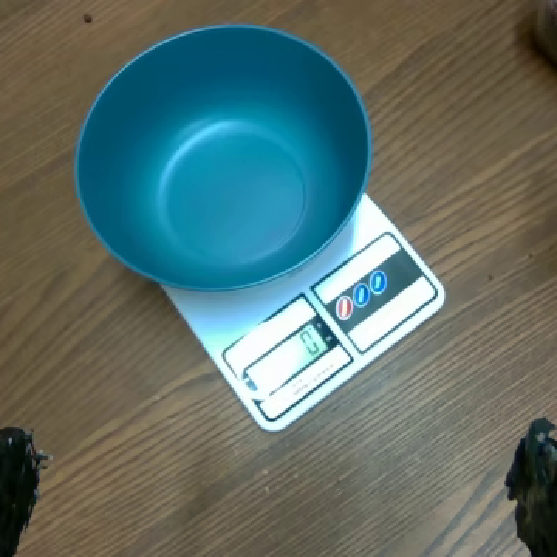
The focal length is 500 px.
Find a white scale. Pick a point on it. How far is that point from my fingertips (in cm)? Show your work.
Where the fingertips would meet: at (275, 457), depth ≈ 9.5 cm
White scale: at (294, 331), depth ≈ 33.1 cm
Ahead = object depth − fingertip depth = 33.1 − 9.5 = 23.6 cm
Right of the fingertips ≈ 1.0 cm
Down from the fingertips ≈ 0.0 cm
Distance = √(ahead² + right² + down²) = √(23.6² + 1.0² + 0.0²) = 23.6 cm
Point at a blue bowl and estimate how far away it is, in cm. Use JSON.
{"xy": [225, 149], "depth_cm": 35.1}
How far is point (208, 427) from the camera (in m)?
0.336
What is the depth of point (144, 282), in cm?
36.9
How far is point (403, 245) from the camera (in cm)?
34.4
